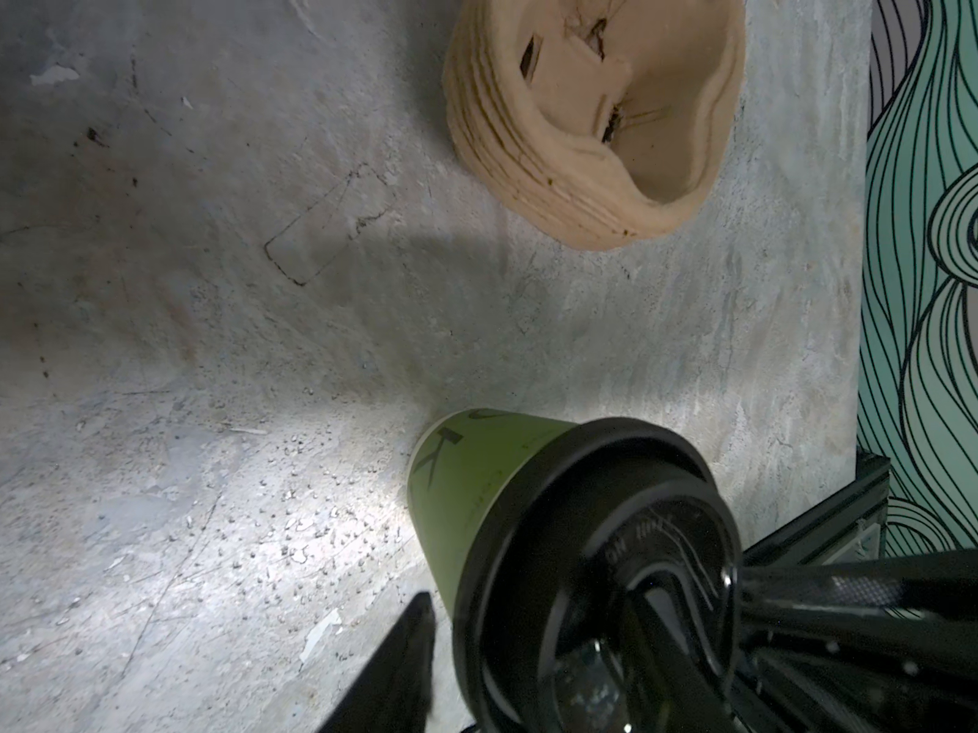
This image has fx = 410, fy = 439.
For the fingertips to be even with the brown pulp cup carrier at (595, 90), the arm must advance 15.4 cm.
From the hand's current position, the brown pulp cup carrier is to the right.
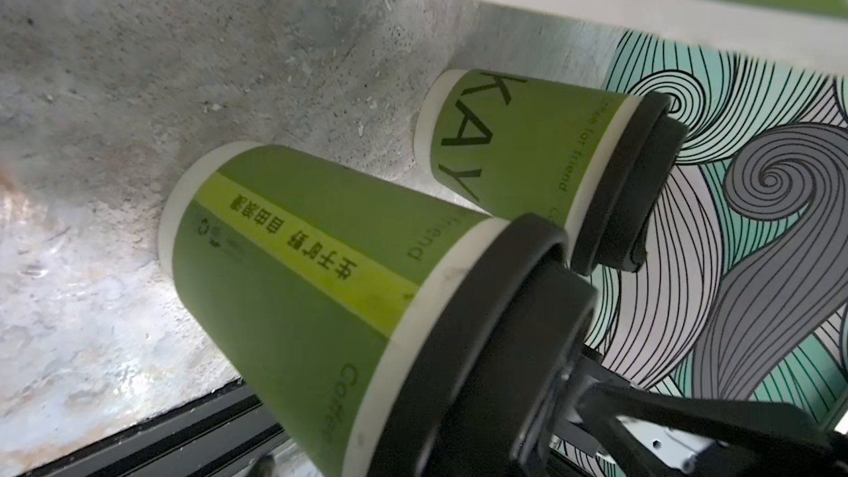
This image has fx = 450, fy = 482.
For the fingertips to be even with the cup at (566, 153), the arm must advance 13.6 cm.
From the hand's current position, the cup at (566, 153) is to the right.
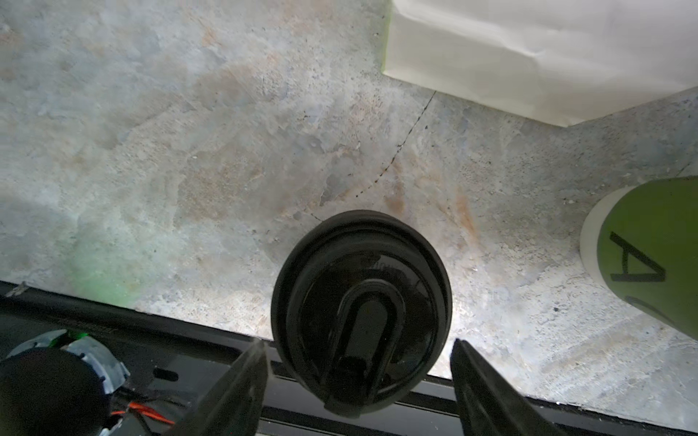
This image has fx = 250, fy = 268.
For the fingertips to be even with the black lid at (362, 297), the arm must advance 1.8 cm.
